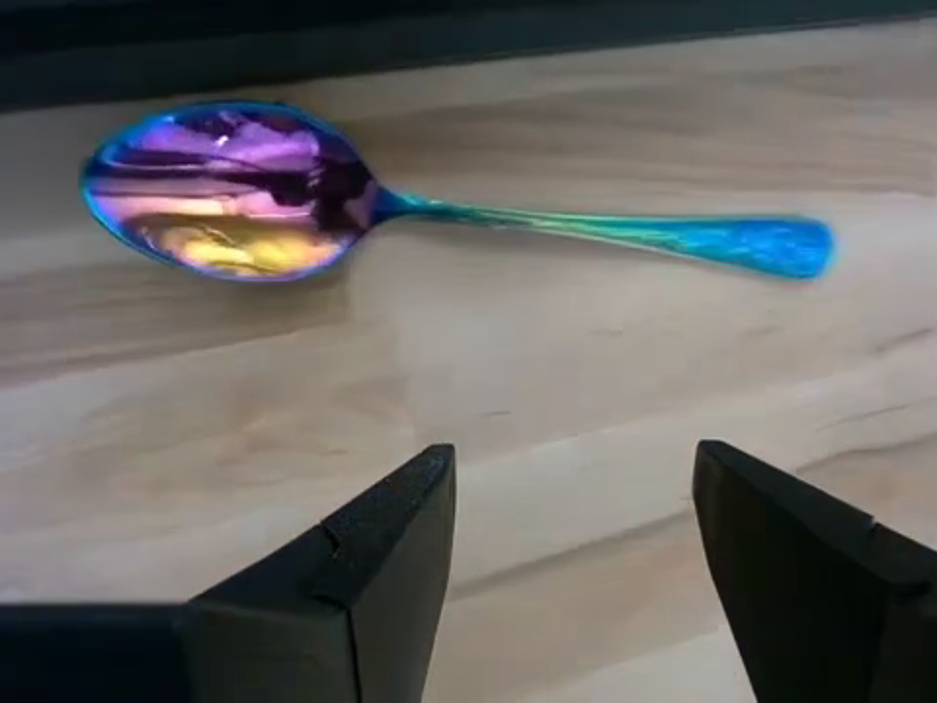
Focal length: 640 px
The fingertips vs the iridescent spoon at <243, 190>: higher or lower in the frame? lower
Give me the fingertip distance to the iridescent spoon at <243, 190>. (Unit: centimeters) 8.0
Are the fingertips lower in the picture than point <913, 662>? no
